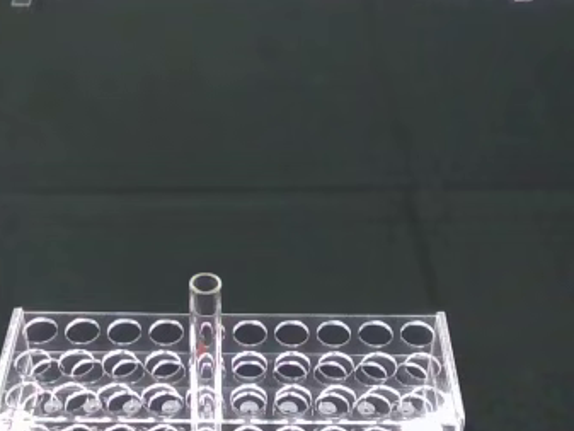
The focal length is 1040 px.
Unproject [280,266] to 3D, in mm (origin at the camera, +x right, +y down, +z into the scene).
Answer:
(-5, 37, 747)

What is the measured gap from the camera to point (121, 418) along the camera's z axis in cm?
56.9

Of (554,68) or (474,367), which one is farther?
(554,68)

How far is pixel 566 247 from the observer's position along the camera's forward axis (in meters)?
0.771

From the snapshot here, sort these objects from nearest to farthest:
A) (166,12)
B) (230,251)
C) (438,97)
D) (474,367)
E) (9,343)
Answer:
(9,343) < (474,367) < (230,251) < (438,97) < (166,12)

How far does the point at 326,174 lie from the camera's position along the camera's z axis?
83.6cm

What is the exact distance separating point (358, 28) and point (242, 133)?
0.213m

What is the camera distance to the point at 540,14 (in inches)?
41.17

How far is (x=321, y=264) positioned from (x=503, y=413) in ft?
0.568

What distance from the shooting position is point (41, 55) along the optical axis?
3.182 feet

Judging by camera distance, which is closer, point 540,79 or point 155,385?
point 155,385

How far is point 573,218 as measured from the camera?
0.798 m

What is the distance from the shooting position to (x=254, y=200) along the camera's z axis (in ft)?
2.652

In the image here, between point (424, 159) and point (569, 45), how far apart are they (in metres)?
0.240

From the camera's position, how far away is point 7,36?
996mm

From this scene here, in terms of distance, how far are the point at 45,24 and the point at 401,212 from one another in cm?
43.0

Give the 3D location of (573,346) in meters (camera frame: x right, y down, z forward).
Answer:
(0.188, 0.087, 0.693)
